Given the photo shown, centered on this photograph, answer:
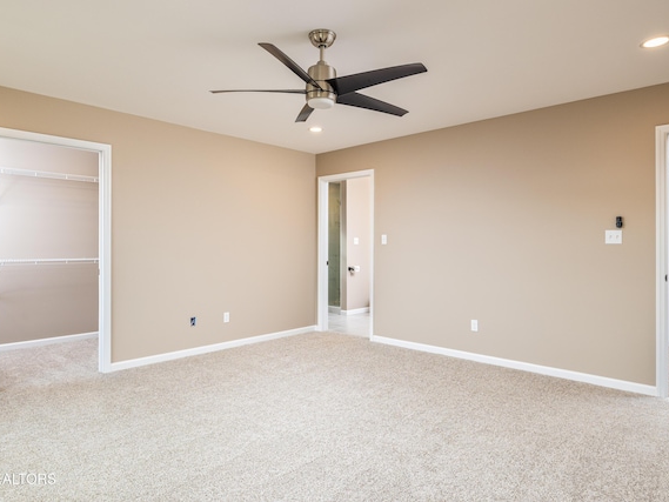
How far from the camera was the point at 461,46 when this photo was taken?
2.72 metres

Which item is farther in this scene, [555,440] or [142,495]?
[555,440]

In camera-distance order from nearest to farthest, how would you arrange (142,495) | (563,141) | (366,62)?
(142,495) → (366,62) → (563,141)

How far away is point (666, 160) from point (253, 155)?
4139 millimetres

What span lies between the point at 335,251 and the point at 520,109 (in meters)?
4.25

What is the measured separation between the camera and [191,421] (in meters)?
2.87

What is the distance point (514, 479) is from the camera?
2.19 meters

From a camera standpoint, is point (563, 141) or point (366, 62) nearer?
point (366, 62)

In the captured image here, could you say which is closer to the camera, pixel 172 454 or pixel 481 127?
pixel 172 454

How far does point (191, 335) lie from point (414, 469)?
3.10 meters

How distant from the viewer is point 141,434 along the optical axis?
8.72 ft

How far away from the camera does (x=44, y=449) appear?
244 centimetres

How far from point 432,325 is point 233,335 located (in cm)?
235

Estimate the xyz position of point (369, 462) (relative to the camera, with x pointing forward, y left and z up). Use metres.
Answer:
(2.34, -0.20, -1.18)

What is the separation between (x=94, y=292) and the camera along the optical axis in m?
5.49

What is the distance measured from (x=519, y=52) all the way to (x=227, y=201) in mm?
3389

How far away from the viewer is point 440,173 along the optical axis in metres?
4.72

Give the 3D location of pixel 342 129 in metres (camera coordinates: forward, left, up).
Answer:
(4.69, -0.09, 1.36)

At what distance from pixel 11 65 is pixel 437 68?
310 cm

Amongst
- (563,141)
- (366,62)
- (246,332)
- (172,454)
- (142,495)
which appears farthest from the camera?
(246,332)

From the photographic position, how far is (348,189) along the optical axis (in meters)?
7.46

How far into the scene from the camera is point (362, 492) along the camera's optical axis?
2058mm

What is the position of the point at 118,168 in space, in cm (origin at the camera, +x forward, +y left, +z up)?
(404, 212, 81)
